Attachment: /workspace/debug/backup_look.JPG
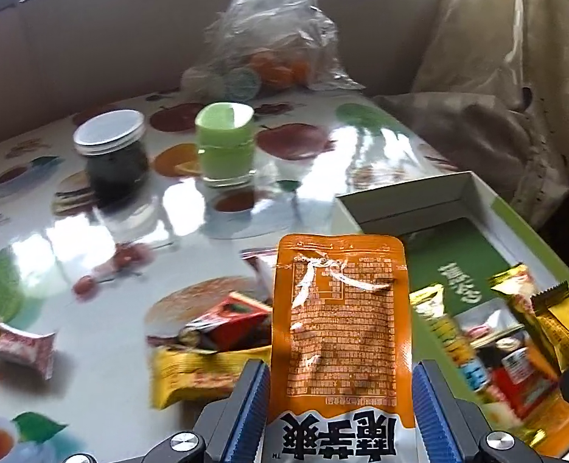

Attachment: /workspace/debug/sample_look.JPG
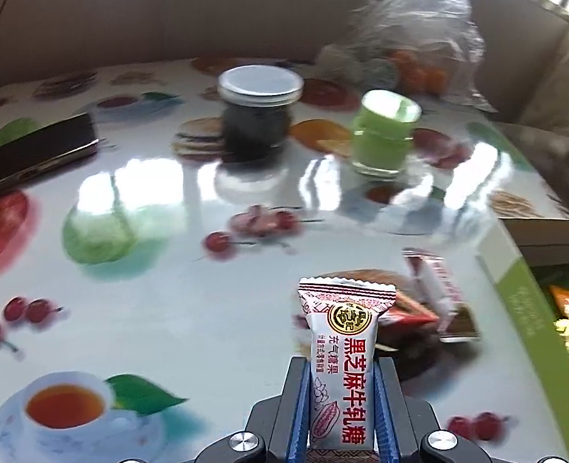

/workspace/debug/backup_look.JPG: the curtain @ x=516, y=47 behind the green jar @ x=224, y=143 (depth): 0.197 m.
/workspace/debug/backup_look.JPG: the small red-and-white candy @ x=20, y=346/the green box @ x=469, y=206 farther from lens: The green box.
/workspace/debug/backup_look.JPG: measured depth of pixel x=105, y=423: 0.183 m.
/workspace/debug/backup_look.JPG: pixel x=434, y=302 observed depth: 0.225 m.
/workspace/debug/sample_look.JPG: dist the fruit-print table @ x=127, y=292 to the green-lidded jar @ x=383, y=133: 0.227 m.
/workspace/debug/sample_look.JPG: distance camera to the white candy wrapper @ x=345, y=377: 0.106 m.
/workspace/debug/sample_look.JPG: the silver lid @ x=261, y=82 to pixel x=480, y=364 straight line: 0.276 m.
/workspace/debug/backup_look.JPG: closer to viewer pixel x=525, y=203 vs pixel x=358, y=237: Pixel x=358, y=237.
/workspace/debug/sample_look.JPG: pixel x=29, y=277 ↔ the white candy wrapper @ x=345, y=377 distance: 0.224 m.
